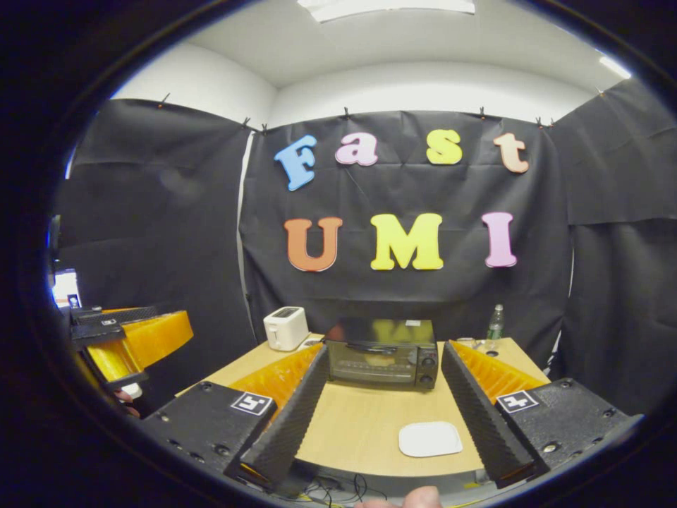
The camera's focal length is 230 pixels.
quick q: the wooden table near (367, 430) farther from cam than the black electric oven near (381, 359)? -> no
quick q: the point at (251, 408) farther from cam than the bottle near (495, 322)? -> no
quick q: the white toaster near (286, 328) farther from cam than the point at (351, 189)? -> no
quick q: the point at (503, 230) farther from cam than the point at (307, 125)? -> no
